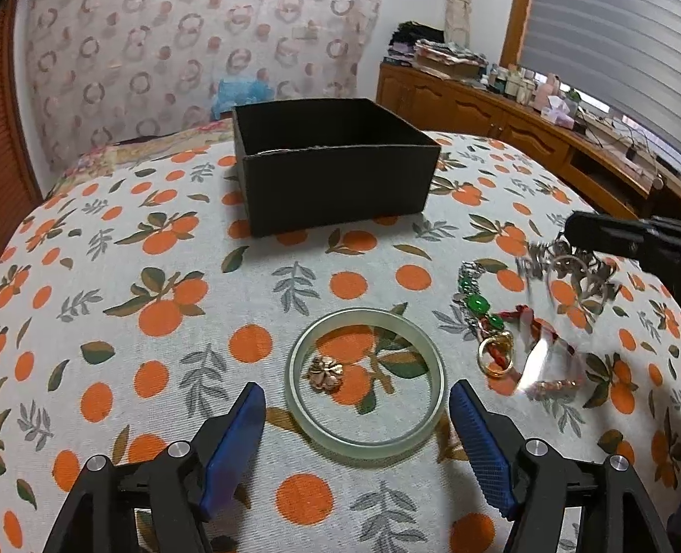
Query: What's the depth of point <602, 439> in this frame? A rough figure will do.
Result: 0.11 m
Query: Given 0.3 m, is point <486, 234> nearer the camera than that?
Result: yes
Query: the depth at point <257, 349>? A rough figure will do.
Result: 0.14 m
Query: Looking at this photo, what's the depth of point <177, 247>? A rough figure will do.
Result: 0.18 m
